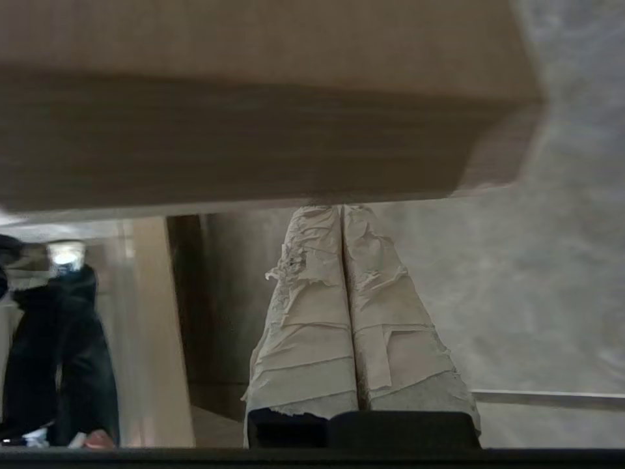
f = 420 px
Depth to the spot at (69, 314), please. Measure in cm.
Approximately 105.5 centimetres.
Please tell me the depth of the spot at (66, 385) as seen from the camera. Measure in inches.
I'd say 40.0 inches.
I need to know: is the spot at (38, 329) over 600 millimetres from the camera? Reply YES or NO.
YES.
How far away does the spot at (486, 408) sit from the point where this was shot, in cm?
I'd estimate 19.3 centimetres.
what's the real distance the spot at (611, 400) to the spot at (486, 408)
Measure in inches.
About 2.2 inches apart.
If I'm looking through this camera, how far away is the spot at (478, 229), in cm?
About 19.1 centimetres.
